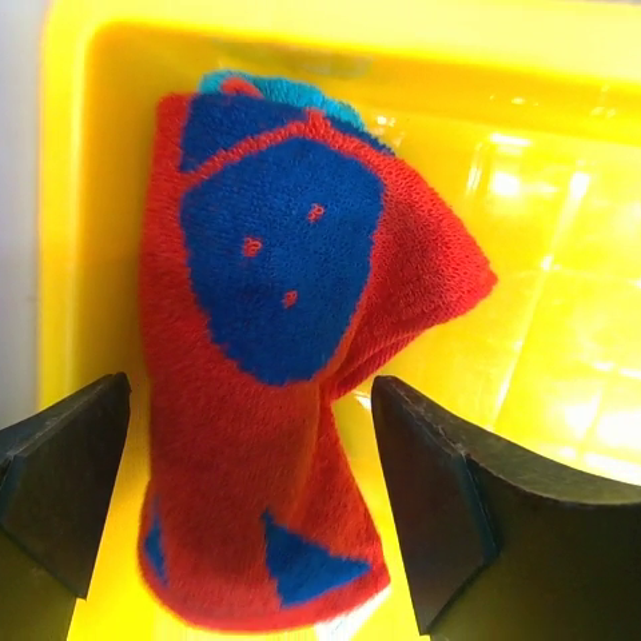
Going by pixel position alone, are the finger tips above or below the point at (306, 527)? The finger tips appear above the point at (306, 527) in the photo.
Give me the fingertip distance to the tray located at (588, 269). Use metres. About 0.101 m straight-line.
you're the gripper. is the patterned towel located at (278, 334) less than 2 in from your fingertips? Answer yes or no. Yes
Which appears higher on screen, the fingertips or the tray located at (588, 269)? The tray located at (588, 269) is higher in the frame.
